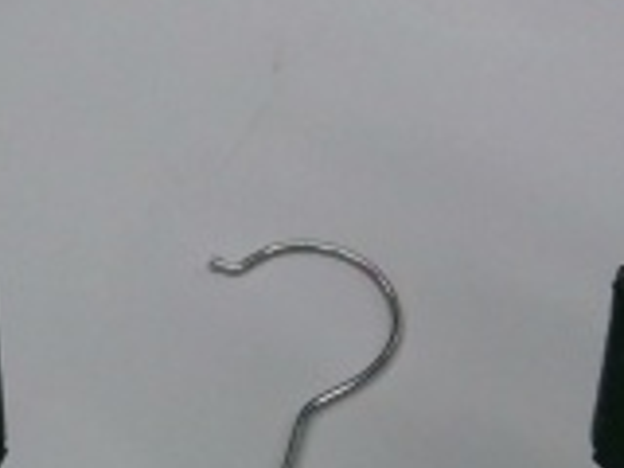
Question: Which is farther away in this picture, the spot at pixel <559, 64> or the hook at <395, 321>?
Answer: The more distant is the spot at pixel <559, 64>.

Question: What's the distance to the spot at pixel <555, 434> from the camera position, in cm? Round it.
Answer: Depth: 19 centimeters.

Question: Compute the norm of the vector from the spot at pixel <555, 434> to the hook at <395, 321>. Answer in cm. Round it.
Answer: Around 4 centimeters, point to point.

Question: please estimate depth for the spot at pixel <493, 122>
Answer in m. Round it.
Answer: Its depth is about 0.26 meters.

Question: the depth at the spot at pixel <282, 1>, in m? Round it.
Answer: The depth is 0.30 meters.

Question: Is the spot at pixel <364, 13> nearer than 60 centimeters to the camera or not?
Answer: Yes

